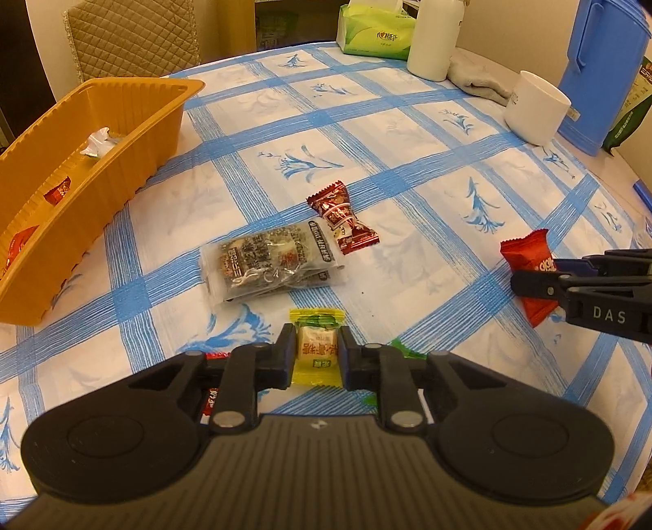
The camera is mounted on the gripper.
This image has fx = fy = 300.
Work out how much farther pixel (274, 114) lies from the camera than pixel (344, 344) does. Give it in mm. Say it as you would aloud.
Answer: one hundred eighty-seven millimetres
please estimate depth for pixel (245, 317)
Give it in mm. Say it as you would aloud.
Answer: one hundred seventy-eight millimetres
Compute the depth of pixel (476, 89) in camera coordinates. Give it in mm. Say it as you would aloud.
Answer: three hundred seventy-five millimetres
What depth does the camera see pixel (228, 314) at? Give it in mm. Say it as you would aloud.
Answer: one hundred seventy-eight millimetres
